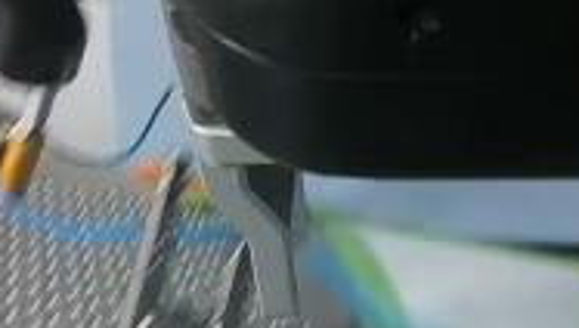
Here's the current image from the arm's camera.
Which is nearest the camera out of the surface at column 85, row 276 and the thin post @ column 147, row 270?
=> The thin post @ column 147, row 270.
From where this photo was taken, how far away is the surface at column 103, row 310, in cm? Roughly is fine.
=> 51 centimetres.
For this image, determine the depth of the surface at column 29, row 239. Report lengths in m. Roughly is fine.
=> 0.57 metres.
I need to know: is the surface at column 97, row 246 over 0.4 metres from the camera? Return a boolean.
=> True
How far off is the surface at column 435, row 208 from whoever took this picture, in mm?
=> 847 millimetres.
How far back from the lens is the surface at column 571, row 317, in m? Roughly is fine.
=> 0.72 metres.
